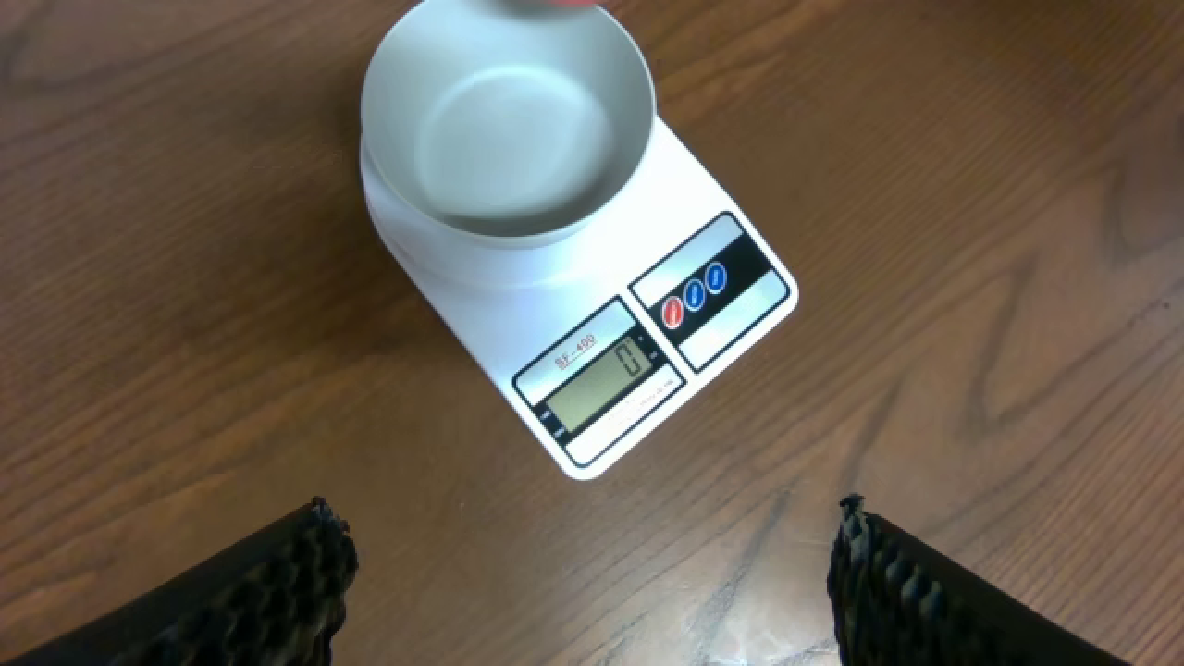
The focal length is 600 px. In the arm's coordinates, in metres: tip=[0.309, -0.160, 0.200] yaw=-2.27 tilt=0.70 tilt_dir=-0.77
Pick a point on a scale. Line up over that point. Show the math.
Scale: pixel (602, 317)
Going straight down, the gripper lands at: (567, 500)
Gap right in the image ≈ 0.015 m
Gap up in the image ≈ 0.088 m
Image right, in the arm's axes = (cos(yaw), sin(yaw)) = (cos(-2.27), sin(-2.27)) = (-0.644, -0.765)
Image up, in the arm's axes = (-sin(yaw), cos(yaw)) = (0.765, -0.644)
Move = gap right * image right + gap up * image up = 0.015 * (-0.644, -0.765) + 0.088 * (0.765, -0.644) = (0.058, -0.068) m
Goal = tip + move = (0.309, -0.160) + (0.058, -0.068) = (0.367, -0.228) m
Length of the move = sqrt(0.058^2 + (-0.068)^2) = 0.089 m
Lined up to begin with (within 0.02 m)? 0.089 >= 0.02, so no
